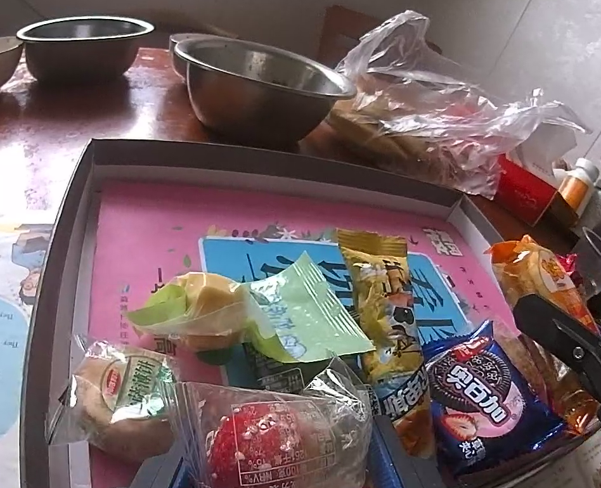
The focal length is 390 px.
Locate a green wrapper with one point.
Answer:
[210,304]

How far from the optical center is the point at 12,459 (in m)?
0.100

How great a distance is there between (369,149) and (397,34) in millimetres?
131

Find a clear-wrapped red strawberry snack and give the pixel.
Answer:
[265, 447]

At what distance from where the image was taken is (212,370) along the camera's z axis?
15.1cm

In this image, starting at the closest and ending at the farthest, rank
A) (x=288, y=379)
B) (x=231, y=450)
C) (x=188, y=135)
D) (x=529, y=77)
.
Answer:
(x=231, y=450) → (x=288, y=379) → (x=188, y=135) → (x=529, y=77)

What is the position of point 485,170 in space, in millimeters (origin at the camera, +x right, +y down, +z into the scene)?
(206, -90, 404)

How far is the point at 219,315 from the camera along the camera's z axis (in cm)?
14.3

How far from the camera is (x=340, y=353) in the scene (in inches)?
5.34

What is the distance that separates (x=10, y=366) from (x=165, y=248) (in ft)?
0.325

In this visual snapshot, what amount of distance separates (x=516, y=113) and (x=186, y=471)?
377 millimetres

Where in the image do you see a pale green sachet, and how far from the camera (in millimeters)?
[306, 313], 151 millimeters

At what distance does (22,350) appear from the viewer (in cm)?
13.6

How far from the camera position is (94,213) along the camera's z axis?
0.197 meters

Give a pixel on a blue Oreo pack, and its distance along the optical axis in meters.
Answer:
(487, 405), 0.145 meters

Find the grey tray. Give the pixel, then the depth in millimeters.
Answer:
(59,294), 140 millimeters

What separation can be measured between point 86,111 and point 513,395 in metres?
0.404

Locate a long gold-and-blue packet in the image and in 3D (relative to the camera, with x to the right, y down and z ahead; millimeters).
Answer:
(385, 332), at (33, 34, 147)

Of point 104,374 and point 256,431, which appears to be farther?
point 104,374

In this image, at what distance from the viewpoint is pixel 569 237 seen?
1.658 ft

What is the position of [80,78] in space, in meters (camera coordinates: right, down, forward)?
(-0.235, -0.195, 0.358)

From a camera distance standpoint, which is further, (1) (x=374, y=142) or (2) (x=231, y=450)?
(1) (x=374, y=142)

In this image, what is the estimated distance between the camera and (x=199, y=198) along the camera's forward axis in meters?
0.241
